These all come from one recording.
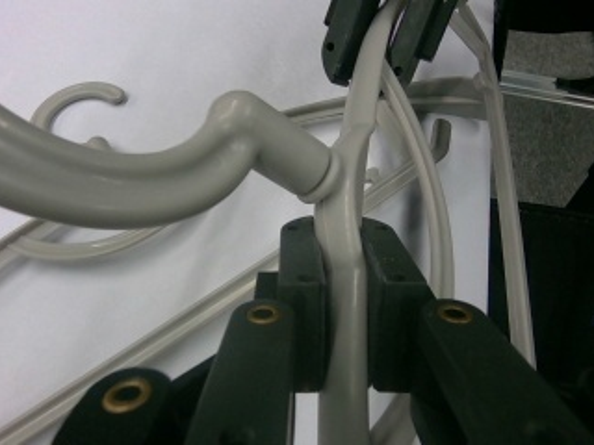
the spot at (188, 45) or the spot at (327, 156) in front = The spot at (327, 156).
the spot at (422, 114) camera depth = 26.0 cm.
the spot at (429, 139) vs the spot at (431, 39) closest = The spot at (431, 39).
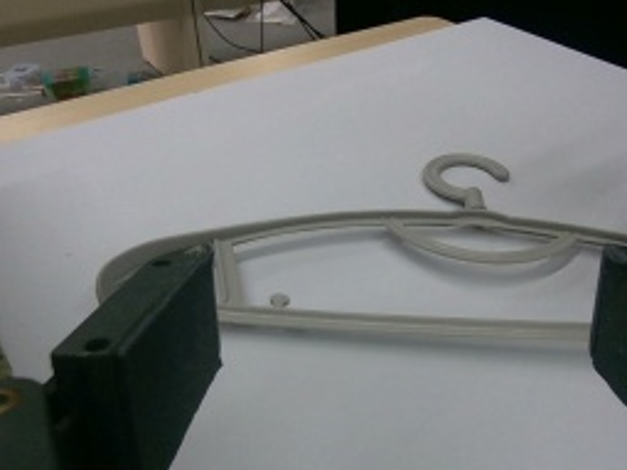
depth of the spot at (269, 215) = 36.0 cm.
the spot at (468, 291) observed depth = 30.2 cm.
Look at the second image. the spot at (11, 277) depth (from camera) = 31.9 cm.
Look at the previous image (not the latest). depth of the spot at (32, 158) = 5.6 cm.
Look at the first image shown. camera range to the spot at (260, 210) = 23.1 cm.
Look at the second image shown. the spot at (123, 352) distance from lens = 6.9 cm.
